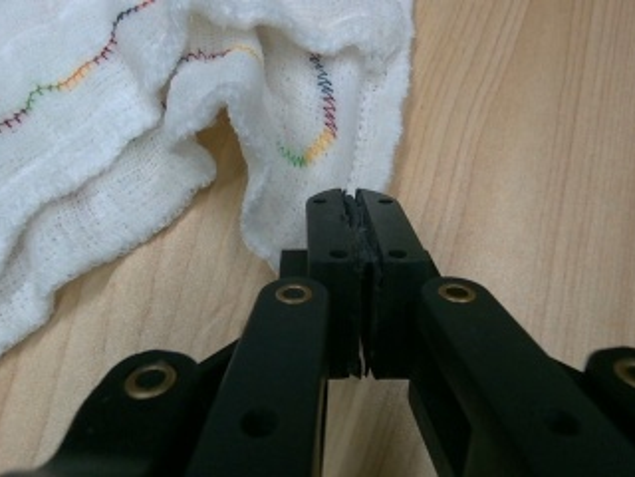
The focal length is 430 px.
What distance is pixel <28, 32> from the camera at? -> Pixel <28, 32> lies at roughly 130 mm from the camera.
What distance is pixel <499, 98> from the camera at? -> Pixel <499, 98> lies at roughly 128 mm from the camera.
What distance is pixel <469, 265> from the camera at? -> Pixel <469, 265> lies at roughly 111 mm from the camera.
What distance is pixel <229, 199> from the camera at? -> Pixel <229, 199> lies at roughly 118 mm from the camera.
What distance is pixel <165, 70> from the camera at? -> Pixel <165, 70> lies at roughly 118 mm from the camera.
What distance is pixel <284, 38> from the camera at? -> Pixel <284, 38> lies at roughly 118 mm from the camera.
